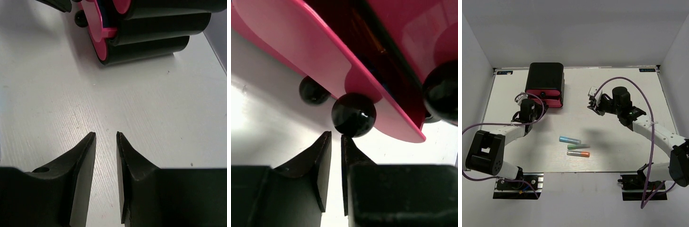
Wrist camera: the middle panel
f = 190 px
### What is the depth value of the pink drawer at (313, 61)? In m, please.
approximately 0.110 m

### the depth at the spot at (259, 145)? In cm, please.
approximately 17.8 cm

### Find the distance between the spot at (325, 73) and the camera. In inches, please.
approximately 4.6 in

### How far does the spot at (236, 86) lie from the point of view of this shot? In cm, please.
approximately 15.9 cm

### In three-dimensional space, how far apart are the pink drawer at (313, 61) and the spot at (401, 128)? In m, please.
approximately 0.091 m

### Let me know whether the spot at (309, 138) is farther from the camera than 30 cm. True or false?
false

